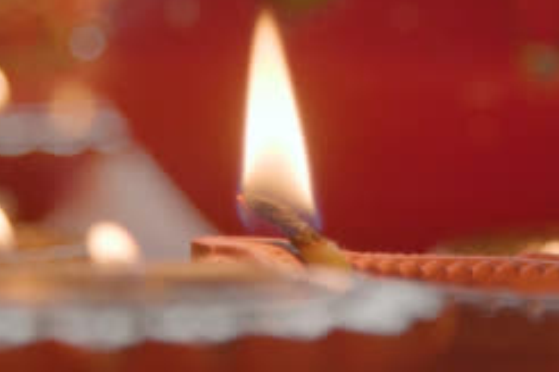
> What's the distance from my viewpoint to the point at (x=278, y=162) (cm)? Tell me briefly.
I'd estimate 33.6 cm.
> Distance of the small flame located at (x=273, y=125) from the lens (cm)? Tell me briefly.
Around 34.4 cm.
> What distance is there between the small flame located at (x=273, y=125) and the burning wick located at (x=296, y=232) (cm)? Tell me briefly.
It comes to 4.8 cm.
> Any idea how far the point at (x=278, y=162) is from the point at (x=110, y=289) (cm)? Tell me briefly.
approx 7.7 cm
> How far back from the lens is the burning wick located at (x=296, y=232) (cm)? Tell me briefly.
Depth: 29.7 cm.
> In this picture, how far from the camera is the point at (x=110, y=289) (cm)? Tell me briefly.
It's about 26.1 cm away.
